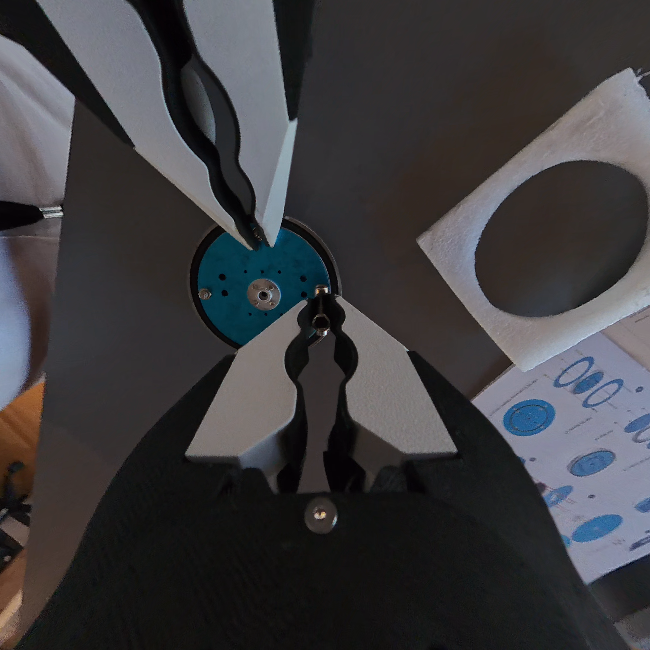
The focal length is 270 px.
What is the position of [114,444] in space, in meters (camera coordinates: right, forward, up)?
(-0.203, 0.263, -0.115)

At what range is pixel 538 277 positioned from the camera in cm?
18.1

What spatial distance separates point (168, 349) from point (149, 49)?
0.186 m

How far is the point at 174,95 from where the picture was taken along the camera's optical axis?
96mm

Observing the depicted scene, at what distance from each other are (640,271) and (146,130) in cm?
25.8

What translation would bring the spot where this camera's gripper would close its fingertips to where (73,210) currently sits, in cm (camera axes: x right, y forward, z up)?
(-16.4, 2.7, 6.2)

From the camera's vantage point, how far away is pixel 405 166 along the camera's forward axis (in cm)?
16.1

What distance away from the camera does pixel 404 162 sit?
160mm

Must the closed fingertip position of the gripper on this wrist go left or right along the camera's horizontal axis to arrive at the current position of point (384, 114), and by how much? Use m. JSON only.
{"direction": "right", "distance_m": 0.035}

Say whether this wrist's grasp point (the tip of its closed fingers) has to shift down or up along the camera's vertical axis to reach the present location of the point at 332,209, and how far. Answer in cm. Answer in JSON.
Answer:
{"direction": "up", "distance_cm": 6.0}

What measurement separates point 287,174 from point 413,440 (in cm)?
11.2

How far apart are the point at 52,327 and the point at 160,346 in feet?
0.279

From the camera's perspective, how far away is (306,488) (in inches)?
10.81

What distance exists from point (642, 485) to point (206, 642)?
1.262 feet

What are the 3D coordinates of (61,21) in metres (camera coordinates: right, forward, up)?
(-0.073, 0.076, 0.084)

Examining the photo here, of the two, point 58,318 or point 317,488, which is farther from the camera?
point 317,488

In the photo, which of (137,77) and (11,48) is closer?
(137,77)

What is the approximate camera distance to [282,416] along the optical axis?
0.073 meters

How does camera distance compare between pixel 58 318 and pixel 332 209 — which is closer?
pixel 332 209

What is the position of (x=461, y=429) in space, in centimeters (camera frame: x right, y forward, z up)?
(3.5, 7.0, -2.7)

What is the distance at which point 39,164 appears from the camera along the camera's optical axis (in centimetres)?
20.9

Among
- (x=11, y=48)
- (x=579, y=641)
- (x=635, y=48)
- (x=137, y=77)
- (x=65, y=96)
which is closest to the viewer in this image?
(x=579, y=641)

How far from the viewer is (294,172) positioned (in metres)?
0.165

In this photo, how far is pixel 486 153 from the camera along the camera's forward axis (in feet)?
0.512

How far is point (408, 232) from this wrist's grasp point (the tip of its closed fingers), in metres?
0.075

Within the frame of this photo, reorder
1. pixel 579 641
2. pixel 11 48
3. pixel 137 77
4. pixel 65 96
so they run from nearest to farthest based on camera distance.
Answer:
pixel 579 641 < pixel 137 77 < pixel 11 48 < pixel 65 96

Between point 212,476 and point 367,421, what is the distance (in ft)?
0.126
